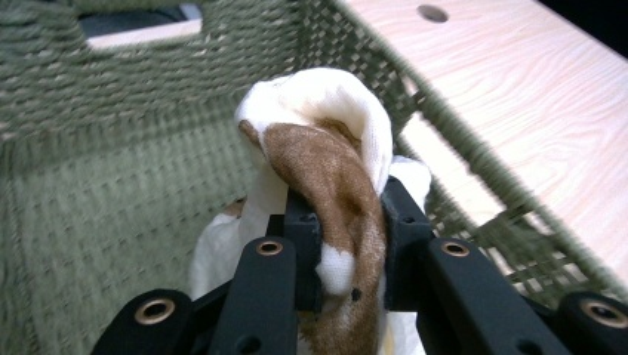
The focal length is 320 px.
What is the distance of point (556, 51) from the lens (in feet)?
1.626

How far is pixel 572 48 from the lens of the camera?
0.511 metres

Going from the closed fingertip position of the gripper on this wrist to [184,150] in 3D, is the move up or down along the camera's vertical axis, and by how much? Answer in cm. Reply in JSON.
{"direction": "up", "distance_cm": 3.1}

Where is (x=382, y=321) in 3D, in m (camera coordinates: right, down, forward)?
(0.017, 0.036, 0.080)

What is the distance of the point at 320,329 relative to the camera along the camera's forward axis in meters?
0.079

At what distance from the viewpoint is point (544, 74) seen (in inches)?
17.79

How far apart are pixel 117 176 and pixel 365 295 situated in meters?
0.246

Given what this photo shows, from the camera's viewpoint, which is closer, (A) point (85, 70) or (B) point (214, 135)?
(A) point (85, 70)

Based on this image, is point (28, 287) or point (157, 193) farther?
point (157, 193)

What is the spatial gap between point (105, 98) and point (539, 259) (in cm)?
32.4

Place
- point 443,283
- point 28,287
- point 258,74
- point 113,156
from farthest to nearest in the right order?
point 258,74 → point 113,156 → point 28,287 → point 443,283

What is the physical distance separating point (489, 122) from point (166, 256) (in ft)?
1.186

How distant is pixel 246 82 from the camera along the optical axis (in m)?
0.318

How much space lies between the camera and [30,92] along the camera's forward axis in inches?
9.11

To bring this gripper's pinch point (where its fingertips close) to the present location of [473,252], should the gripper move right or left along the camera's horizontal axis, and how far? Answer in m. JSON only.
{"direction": "right", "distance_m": 0.025}

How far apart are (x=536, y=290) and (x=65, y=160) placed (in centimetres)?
33.8

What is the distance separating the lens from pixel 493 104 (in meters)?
0.392

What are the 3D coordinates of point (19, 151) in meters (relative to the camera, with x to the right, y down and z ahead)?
(-0.231, -0.021, 0.251)

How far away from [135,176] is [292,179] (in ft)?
0.714

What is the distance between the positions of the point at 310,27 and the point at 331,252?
24.6cm

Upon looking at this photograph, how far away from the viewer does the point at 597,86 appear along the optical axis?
1.503 ft

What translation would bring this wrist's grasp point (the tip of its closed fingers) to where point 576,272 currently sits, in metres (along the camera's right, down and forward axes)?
(0.114, 0.038, 0.037)

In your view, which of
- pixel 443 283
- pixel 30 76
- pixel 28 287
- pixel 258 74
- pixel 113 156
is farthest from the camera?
pixel 258 74

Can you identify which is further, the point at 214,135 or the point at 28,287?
the point at 214,135

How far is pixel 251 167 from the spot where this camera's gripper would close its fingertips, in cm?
17.8

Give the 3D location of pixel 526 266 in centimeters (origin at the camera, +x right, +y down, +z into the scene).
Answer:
(11.6, 4.9, 17.5)

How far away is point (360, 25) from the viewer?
0.219m
